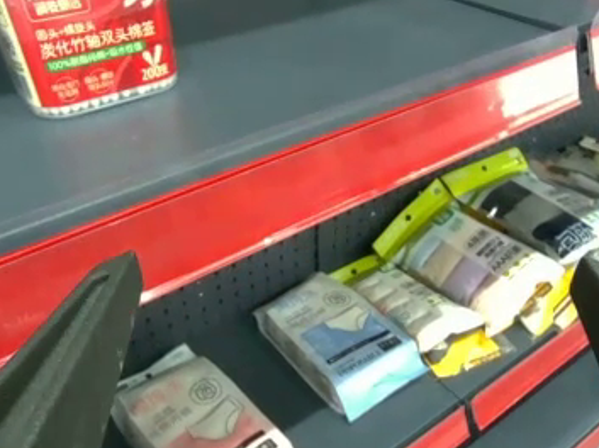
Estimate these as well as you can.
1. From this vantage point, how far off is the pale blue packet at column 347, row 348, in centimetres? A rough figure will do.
I'd estimate 68 cm.
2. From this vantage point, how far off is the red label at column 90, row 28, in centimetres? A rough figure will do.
I'd estimate 28 cm.
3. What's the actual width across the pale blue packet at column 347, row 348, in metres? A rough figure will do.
Just about 0.13 m.
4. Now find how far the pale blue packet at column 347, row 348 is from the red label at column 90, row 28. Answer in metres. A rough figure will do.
Close to 0.47 m.
